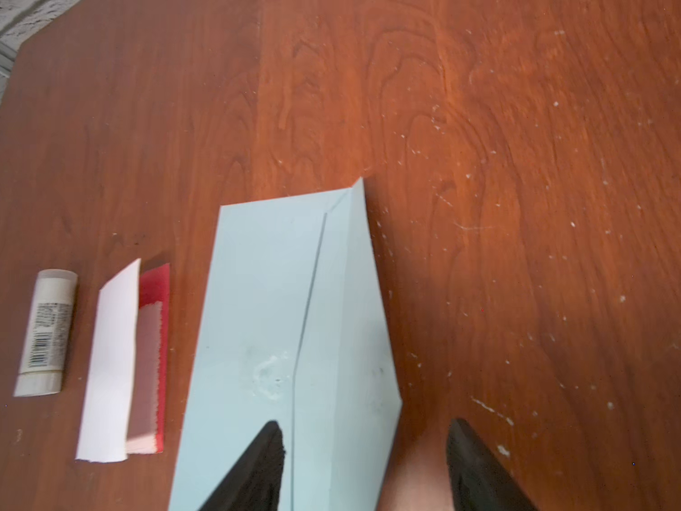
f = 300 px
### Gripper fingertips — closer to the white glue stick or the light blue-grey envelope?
the light blue-grey envelope

